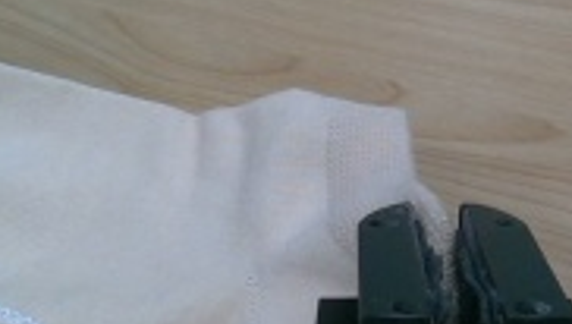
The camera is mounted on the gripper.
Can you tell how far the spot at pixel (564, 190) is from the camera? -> ~17.0 cm.
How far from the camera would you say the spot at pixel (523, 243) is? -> ~8.7 cm.
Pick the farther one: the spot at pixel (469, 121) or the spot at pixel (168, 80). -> The spot at pixel (168, 80).
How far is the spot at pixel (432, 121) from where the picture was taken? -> ~20.0 cm.
